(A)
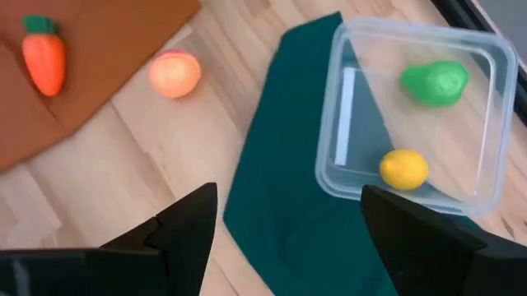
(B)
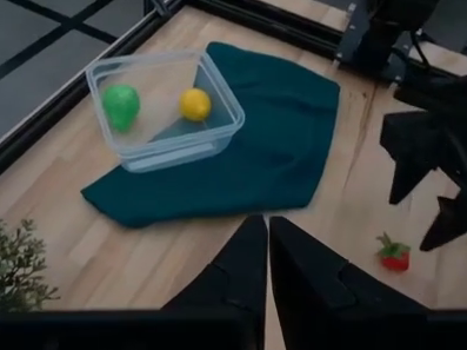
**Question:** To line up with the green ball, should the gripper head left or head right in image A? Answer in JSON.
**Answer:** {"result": "right"}

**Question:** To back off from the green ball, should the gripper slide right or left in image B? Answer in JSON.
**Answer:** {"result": "right"}

